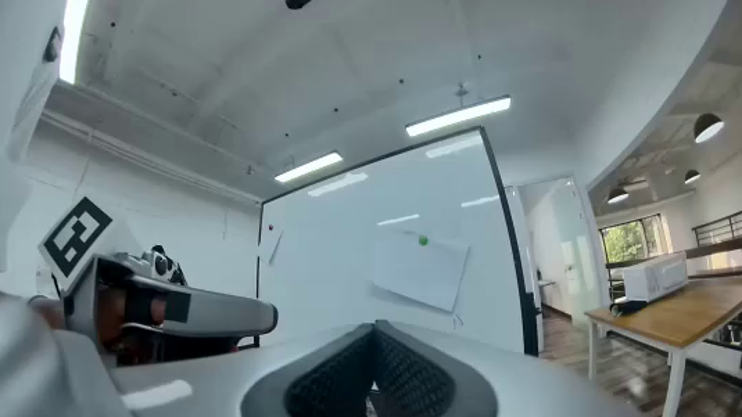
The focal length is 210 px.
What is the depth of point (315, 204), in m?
0.915
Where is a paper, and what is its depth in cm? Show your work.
Pixel: (420, 270)
Edges: (372, 257), (462, 280)
Span in the image = √((462 − 372)² + (280 − 257)²) = 93 px
True span ≈ 30.5 cm
Depth = focal length × true span ÷ span in the image = 210 × 30.5 ÷ 93 = 68.9 cm
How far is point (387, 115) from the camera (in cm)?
310.1
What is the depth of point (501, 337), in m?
0.489
